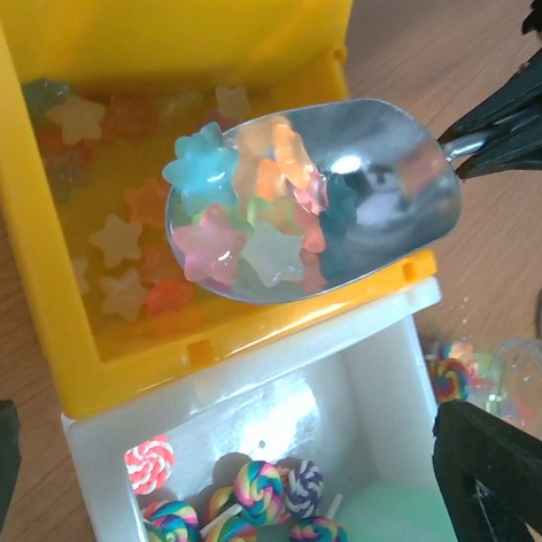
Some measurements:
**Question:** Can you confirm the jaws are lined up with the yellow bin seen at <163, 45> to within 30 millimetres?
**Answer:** No

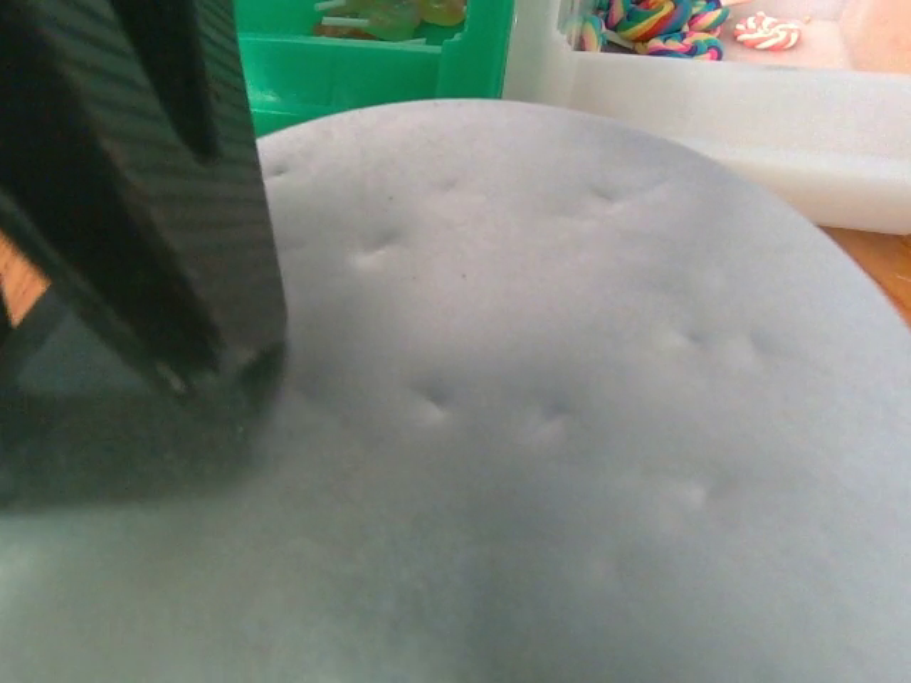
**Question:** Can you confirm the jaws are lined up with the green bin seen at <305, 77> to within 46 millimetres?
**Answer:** No

